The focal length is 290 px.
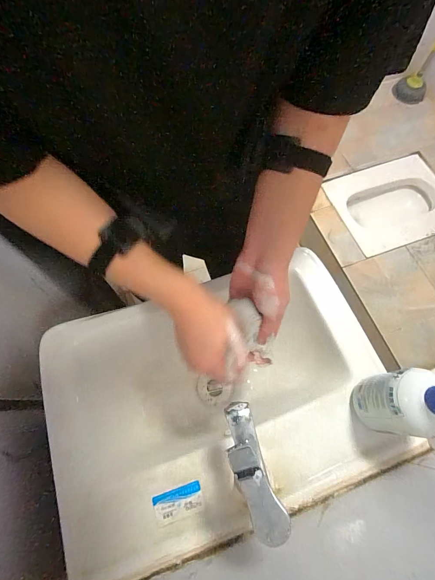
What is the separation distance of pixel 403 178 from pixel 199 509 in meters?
1.639

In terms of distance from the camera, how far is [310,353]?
1.637ft

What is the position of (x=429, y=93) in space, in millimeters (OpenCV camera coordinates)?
(985, -912, 1424)

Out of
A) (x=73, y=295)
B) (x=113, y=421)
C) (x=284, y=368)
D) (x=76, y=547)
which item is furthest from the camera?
(x=73, y=295)

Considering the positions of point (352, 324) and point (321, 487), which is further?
point (352, 324)

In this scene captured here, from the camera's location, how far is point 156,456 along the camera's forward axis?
1.482ft

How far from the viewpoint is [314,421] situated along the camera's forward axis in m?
0.429

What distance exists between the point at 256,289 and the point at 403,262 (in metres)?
1.148

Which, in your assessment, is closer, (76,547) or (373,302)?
(76,547)

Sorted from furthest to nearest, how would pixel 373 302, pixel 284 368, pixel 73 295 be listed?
1. pixel 373 302
2. pixel 73 295
3. pixel 284 368

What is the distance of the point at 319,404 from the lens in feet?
1.436

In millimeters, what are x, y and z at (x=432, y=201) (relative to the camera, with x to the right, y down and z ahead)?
(973, -398, 1367)

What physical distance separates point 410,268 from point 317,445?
1.091m

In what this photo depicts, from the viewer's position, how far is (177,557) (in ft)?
1.151

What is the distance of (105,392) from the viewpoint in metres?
0.478

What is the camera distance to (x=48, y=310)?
0.780 m

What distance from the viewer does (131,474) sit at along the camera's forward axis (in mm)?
392

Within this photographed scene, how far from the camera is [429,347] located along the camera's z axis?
1123 millimetres

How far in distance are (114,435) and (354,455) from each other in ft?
1.161

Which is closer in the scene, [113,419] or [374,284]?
[113,419]

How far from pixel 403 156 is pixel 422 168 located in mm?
112

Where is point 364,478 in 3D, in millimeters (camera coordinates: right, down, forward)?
(199, 257, 395)

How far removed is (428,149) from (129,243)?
5.576ft
